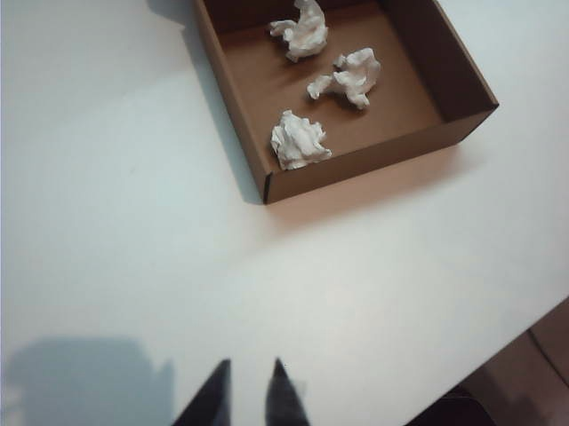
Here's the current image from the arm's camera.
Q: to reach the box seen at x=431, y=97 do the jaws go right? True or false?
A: True
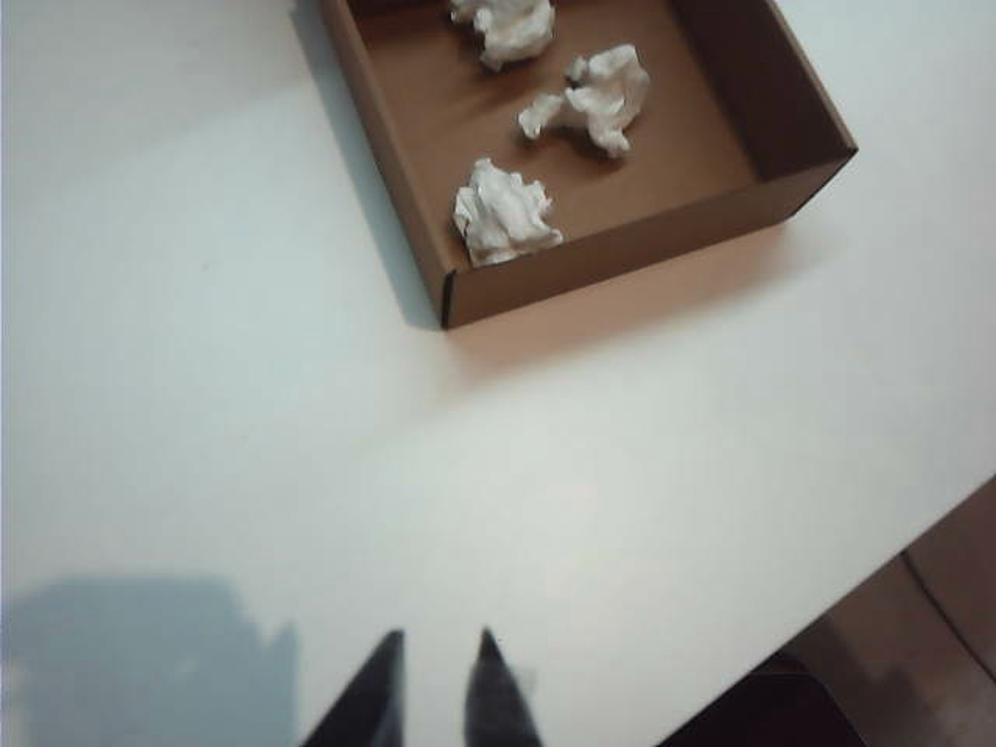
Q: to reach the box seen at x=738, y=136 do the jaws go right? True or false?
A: True
